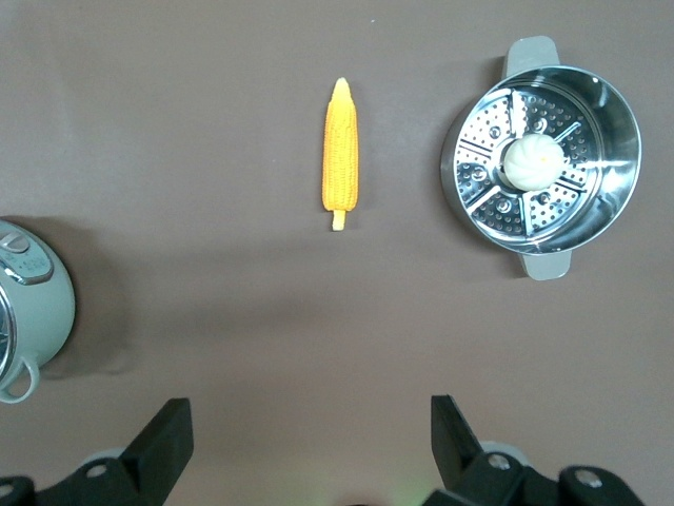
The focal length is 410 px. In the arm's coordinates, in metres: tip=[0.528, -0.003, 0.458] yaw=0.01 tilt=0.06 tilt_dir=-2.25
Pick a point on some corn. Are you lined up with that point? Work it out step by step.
Corn: at (340, 141)
Where the gripper would land: (341, 243)
Error right in the image ≈ 0.000 m
Error up in the image ≈ 0.145 m
Image right, in the arm's axes = (cos(yaw), sin(yaw)) = (cos(0.01), sin(0.01)) = (1.000, 0.010)
Image up, in the arm's axes = (-sin(yaw), cos(yaw)) = (-0.010, 1.000)
Move = error right * image right + error up * image up = 0.000 * (1.000, 0.010) + 0.145 * (-0.010, 1.000) = (-0.001, 0.145) m
New position = tip + move = (0.528, -0.003) + (-0.001, 0.145) = (0.527, 0.142) m
Length of the move = sqrt((-0.001)^2 + 0.145^2) = 0.145 m
Lined up (within 0.02 m)? 0.145 >= 0.02, so no
